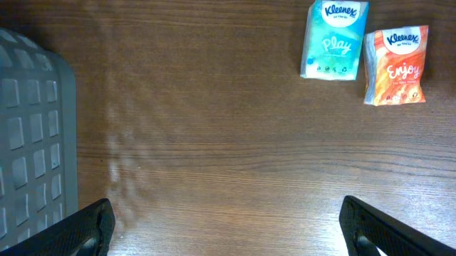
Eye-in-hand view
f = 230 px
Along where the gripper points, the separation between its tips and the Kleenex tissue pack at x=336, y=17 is one hundred eighty millimetres.
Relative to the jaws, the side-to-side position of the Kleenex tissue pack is one hundred six millimetres right.
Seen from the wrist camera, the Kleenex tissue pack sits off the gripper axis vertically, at seventy-one millimetres up.
